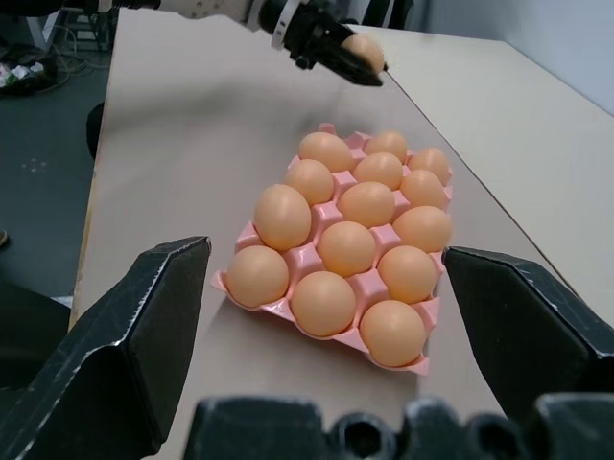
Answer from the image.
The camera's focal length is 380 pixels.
[request] Give me the depth of the surface at (x=494, y=300). Use mm. Return JSON.
[reply] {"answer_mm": 80}
[request] Estimate the camera's range to the surface at (x=354, y=376). Use mm. Return JSON.
[reply] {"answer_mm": 234}
[request] What distance separates the surface at (x=392, y=262) from the surface at (x=509, y=204), in mm? Return JSON.
[reply] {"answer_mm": 215}
[request] depth of the surface at (x=381, y=307)
Use mm. Return JSON.
[reply] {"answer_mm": 230}
[request] how far away is the surface at (x=491, y=171) from the camera in this shot
Use mm. Return JSON.
[reply] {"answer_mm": 436}
